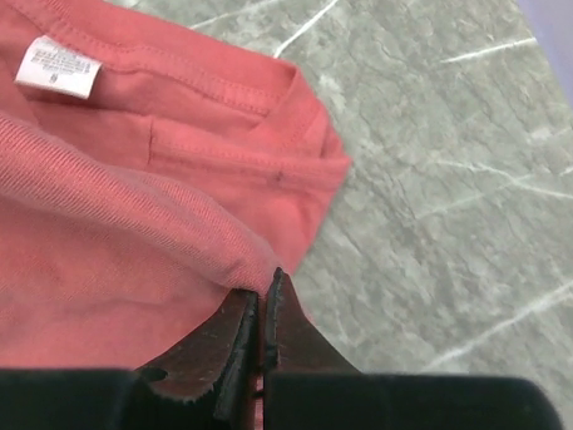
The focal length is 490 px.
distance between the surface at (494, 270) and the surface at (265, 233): 13.7 centimetres
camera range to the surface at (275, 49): 23.1 centimetres
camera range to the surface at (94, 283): 18.3 centimetres
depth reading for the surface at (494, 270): 27.3 centimetres
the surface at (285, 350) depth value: 8.7 centimetres
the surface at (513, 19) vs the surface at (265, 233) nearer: the surface at (265, 233)
